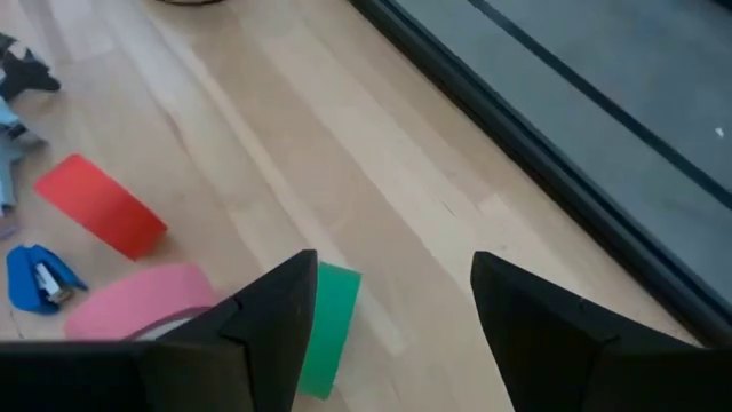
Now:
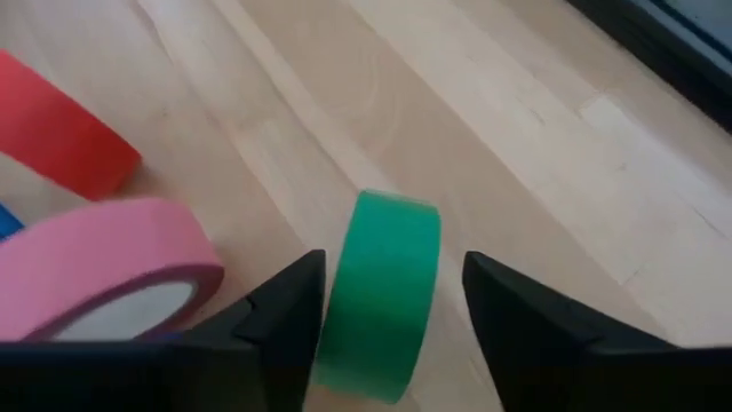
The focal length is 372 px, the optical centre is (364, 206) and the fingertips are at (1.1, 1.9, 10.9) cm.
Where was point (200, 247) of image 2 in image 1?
[208, 295]
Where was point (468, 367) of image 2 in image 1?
[386, 383]
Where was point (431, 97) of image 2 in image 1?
[375, 192]
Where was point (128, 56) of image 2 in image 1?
[158, 153]
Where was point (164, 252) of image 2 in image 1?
[188, 298]
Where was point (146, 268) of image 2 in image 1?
[175, 309]
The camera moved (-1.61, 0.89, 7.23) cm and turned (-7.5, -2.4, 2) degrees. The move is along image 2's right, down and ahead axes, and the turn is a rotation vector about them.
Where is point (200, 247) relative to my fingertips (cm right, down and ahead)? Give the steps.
In image 1: (208, 295)
Lens distortion: small
Corrected for the turn = (208, 295) rotated by (7.5, 2.4, -2) degrees = (232, 249)
Parallax in x = 232 - 200 = 32 px
Pixels from centre = 232 - 364 = -132 px
Depth = (focal length · move right - pixels from centre · move ahead) / parallax = (372 · (-1.61) - (-132) · 7.23) / 32 = (-598.92 - (-954.36)) / 32 = 355.44 / 32 = 11.1 cm
Right of the camera = (x - centre x) · depth / focal length = (200 - 364) · 11.1 / 372 = -4.9 cm
Down from the camera = (y - centre y) · depth / focal length = (247 - 206) · 11.1 / 372 = 1.2 cm
From the fingertips = (right, down, depth) - fingertips = (-4.9, 1.2, 11.1) - (1.1, 1.9, 10.9) = (-6.0, -0.7, 0.2) cm
Is that point where the fingertips would close? no
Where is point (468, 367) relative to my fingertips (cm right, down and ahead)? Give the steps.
In image 1: (386, 383)
Lens distortion: small
Corrected for the turn = (386, 383) rotated by (7.5, 2.4, -2) degrees = (405, 326)
Parallax in x = 405 - 468 = -63 px
Pixels from centre = 405 - 364 = 41 px
Depth = (focal length · move right - pixels from centre · move ahead) / parallax = (372 · (-1.61) - 41 · 7.23) / (-63) = (-598.92 - 296.43) / (-63) = -895.35 / (-63) = 14.2 cm
Right of the camera = (x - centre x) · depth / focal length = (468 - 364) · 14.2 / 372 = 4.0 cm
Down from the camera = (y - centre y) · depth / focal length = (367 - 206) · 14.2 / 372 = 6.1 cm
From the fingertips = (right, down, depth) - fingertips = (4.0, 6.1, 14.2) - (1.1, 1.9, 10.9) = (2.9, 4.2, 3.3) cm
Is that point where the fingertips would close? no
